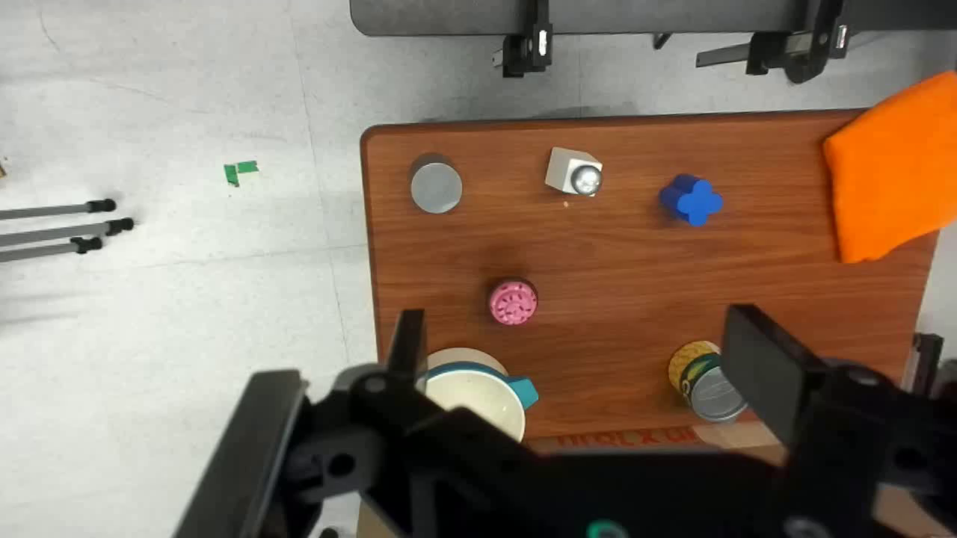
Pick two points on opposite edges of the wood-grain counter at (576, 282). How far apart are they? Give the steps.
Actual span ~ 60.9 cm
Endpoints: (373, 289), (929, 270)
Span in pixels = sqrt((929 - 373)**2 + (289 - 270)**2) = 556 px
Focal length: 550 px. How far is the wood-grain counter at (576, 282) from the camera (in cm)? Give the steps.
Distance from the camera = focal length * actual span / span in pixels = 550 * 60.9 / 556 = 60.2 cm
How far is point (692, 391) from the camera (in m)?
0.58
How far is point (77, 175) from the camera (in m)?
1.17
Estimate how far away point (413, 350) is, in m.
0.13
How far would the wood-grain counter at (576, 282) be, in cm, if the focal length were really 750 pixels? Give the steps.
Distance from the camera = focal length * actual span / span in pixels = 750 * 60.9 / 556 = 82.1 cm
